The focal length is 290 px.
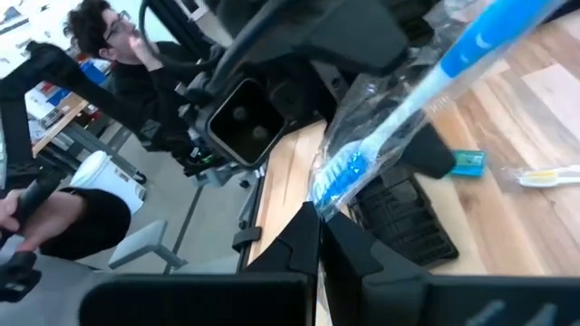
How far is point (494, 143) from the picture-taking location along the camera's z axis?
37.3 centimetres

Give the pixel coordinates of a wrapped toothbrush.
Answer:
(426,81)

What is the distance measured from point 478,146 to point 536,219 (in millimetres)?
120

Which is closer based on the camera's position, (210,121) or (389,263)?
(389,263)

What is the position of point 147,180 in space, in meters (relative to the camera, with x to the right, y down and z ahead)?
(-1.620, 0.184, 3.296)

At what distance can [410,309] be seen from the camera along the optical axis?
39 millimetres

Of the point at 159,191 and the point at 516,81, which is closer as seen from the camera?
the point at 516,81

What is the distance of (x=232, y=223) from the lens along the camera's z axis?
1949 mm

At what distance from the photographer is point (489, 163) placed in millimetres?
358

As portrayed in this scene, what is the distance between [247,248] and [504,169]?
15.11 inches

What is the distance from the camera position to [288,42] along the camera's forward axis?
0.120 meters

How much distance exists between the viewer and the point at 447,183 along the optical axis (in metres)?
0.372

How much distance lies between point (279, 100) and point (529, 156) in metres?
0.328

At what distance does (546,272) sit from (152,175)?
3.553 m

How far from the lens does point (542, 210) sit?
0.967 ft

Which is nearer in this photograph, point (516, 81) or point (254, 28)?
point (254, 28)

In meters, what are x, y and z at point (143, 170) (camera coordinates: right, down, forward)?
(-1.760, 0.076, 3.494)

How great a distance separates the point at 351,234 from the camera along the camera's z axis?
77 mm
